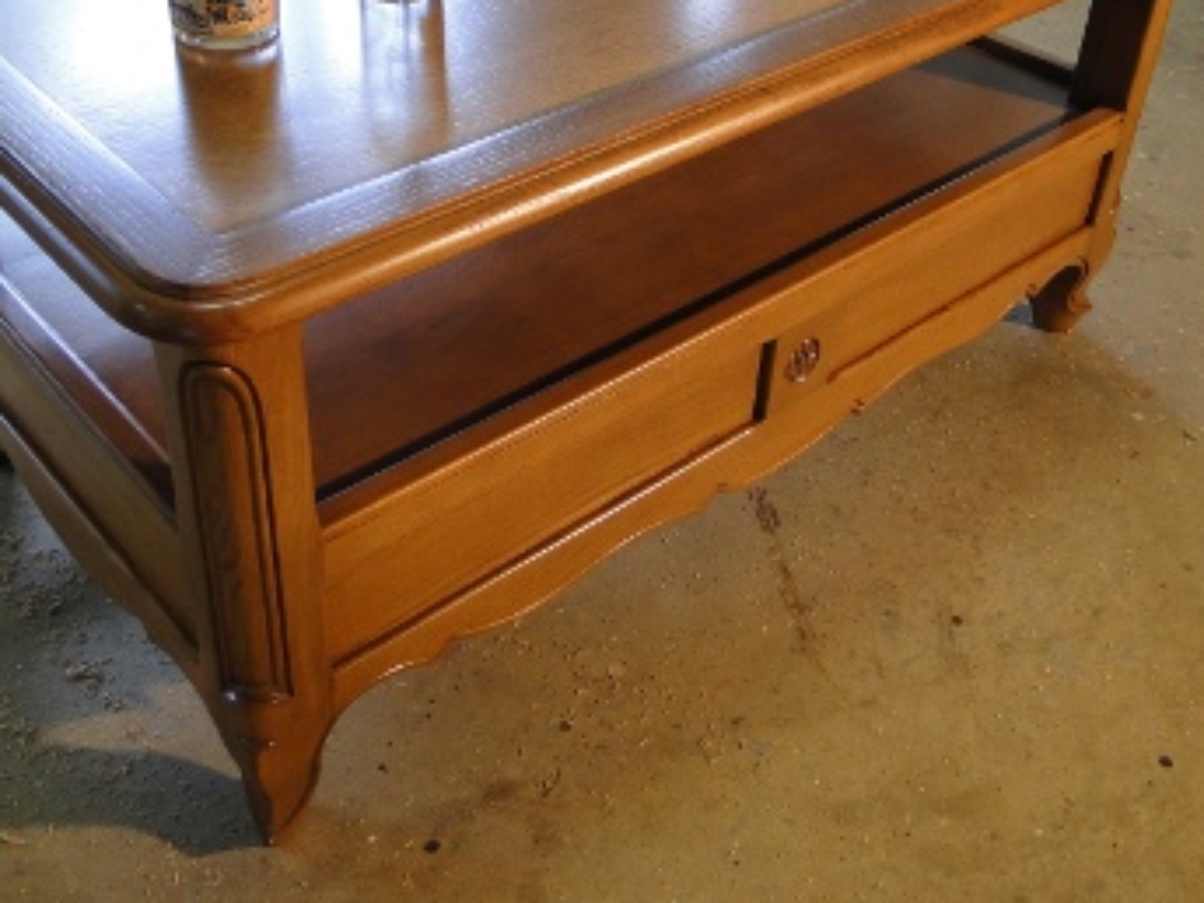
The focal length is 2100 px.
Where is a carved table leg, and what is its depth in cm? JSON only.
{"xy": [253, 561], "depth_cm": 143.4}
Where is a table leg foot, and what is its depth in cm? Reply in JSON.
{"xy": [278, 778], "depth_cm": 156.2}
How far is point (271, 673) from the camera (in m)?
1.51
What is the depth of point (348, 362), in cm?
163.9
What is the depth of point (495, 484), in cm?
157.6
